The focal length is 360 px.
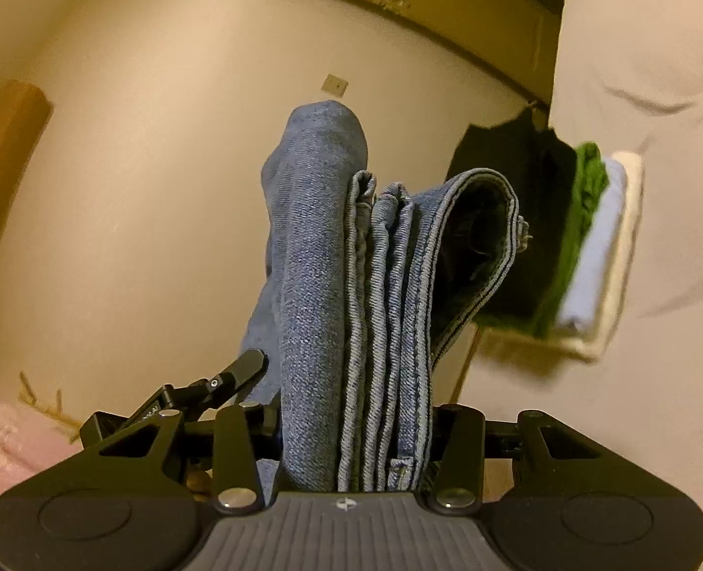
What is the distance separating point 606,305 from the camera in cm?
38.2

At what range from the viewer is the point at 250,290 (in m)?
1.34

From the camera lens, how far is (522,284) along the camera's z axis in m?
0.37

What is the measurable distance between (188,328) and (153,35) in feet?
4.37

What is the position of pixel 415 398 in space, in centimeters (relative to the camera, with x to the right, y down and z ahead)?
(1.5, 2.7, 8.4)

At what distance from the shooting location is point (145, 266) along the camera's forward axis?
1232mm

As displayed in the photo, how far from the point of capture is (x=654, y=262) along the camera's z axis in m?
0.36

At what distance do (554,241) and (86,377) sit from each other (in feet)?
5.02

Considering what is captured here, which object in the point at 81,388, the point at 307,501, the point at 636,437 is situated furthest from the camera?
the point at 81,388

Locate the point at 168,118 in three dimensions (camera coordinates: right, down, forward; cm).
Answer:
(-72.9, -68.6, 125.8)

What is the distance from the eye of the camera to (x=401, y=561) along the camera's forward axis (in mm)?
43

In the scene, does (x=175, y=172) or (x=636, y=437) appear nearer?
(x=636, y=437)

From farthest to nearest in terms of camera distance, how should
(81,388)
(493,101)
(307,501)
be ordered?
(493,101) → (81,388) → (307,501)

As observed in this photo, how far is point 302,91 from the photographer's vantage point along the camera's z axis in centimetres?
139.5

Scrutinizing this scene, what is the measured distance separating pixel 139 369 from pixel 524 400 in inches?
50.66

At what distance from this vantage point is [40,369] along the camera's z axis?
107.9cm

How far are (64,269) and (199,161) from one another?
0.69 metres

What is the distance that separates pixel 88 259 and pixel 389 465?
149.8cm

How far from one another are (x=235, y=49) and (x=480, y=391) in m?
1.59

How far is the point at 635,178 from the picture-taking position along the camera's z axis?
40.4 centimetres

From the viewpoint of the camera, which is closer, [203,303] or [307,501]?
[307,501]

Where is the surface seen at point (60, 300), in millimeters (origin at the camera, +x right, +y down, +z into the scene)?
(-1138, 35, 1123)

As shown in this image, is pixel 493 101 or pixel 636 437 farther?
pixel 493 101
